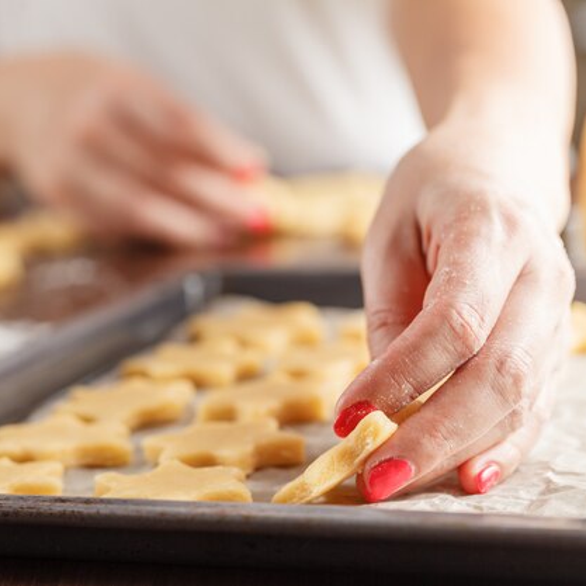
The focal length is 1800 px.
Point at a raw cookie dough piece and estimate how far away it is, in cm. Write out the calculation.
Location: (228, 446)
Edges: (144, 446), (304, 446)
Size in pixels = 304 - 144 = 160 px
Physical size ~ 6.5 cm
Depth = focal length * physical size / size in pixels = 1800 * 6.5 / 160 = 73.1 cm
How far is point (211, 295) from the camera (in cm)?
107.3
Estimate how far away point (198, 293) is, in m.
1.066
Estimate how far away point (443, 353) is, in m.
0.624
